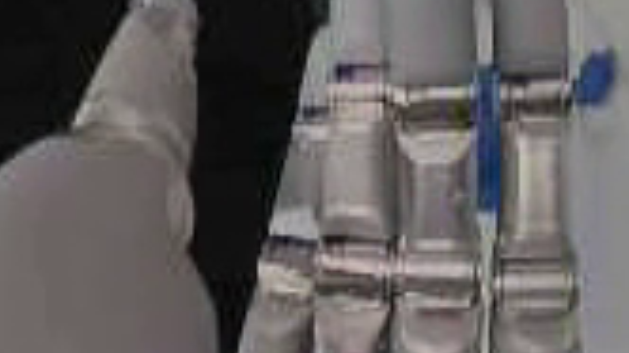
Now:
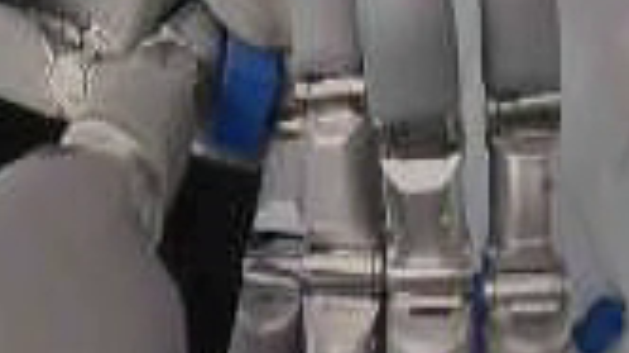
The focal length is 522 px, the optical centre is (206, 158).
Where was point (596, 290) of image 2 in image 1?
[587, 48]
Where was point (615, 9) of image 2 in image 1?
out of view
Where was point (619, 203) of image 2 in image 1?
out of view
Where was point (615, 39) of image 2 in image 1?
out of view
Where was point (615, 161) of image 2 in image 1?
out of view
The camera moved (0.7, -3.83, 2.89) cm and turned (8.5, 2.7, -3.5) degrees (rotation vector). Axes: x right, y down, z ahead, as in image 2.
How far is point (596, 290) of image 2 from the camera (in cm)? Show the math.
In image 1: (587, 48)
Lens distortion: too large to triangulate
Depth ≈ 15.6 cm
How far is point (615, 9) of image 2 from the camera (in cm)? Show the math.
In image 1: out of view, so can't triangulate
Depth ≈ 14.5 cm
